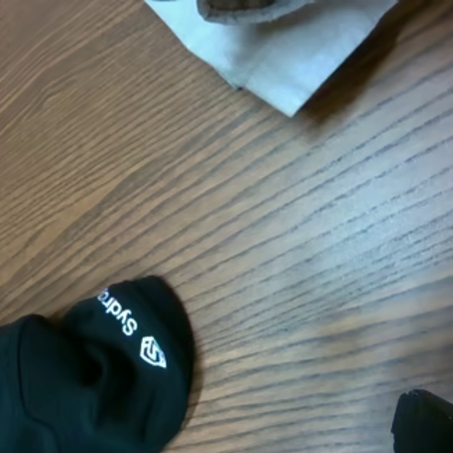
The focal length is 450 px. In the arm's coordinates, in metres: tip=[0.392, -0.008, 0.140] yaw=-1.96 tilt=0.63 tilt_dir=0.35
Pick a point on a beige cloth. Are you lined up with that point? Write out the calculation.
Beige cloth: at (283, 63)
Where the gripper would land if lowered vertically: (312, 322)
Offset right in the picture ≈ -0.003 m
Offset up in the picture ≈ 0.113 m
Picture right, in the arm's axes = (cos(yaw), sin(yaw)) = (cos(-1.96), sin(-1.96)) = (-0.379, -0.925)
Picture up, in the arm's axes = (-sin(yaw), cos(yaw)) = (0.925, -0.379)
Move = offset right * picture right + offset up * picture up = -0.003 * (-0.379, -0.925) + 0.113 * (0.925, -0.379) = (0.106, -0.040) m
New position = tip + move = (0.392, -0.008) + (0.106, -0.040) = (0.498, -0.048) m
Distance to move = sqrt(0.106^2 + (-0.040)^2) = 0.113 m
Lined up (within 0.02 m)? 0.113 >= 0.02, so no
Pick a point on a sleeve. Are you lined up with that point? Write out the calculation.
Sleeve: at (139, 340)
Where the gripper would land if lowered vertically: (312, 322)
Offset right in the picture ≈ -0.093 m
Offset up in the picture ≈ -0.015 m
Picture right, in the arm's axes = (cos(yaw), sin(yaw)) = (cos(-1.96), sin(-1.96)) = (-0.379, -0.925)
Picture up, in the arm's axes = (-sin(yaw), cos(yaw)) = (0.925, -0.379)
Move = offset right * picture right + offset up * picture up = -0.093 * (-0.379, -0.925) + (-0.015) * (0.925, -0.379) = (0.021, 0.092) m
New position = tip + move = (0.392, -0.008) + (0.021, 0.092) = (0.413, 0.084) m
Distance to move = sqrt(0.021^2 + 0.092^2) = 0.094 m
Lined up (within 0.02 m)? 0.094 >= 0.02, so no
